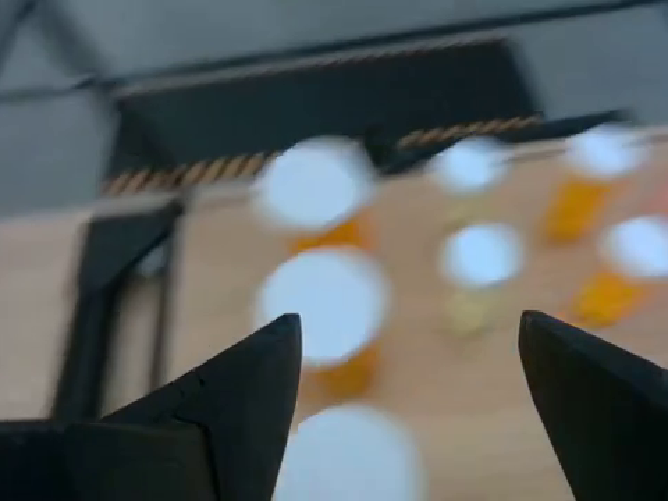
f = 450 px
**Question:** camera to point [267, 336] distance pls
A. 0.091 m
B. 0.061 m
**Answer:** A

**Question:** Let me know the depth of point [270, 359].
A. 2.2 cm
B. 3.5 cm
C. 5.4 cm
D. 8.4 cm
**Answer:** D

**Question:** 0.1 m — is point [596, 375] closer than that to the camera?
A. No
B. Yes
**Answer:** B

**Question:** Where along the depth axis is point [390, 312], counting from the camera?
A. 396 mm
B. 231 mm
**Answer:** B

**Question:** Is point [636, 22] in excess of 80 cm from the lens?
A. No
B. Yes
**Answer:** B

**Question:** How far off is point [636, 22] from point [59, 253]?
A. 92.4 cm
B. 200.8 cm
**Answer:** B

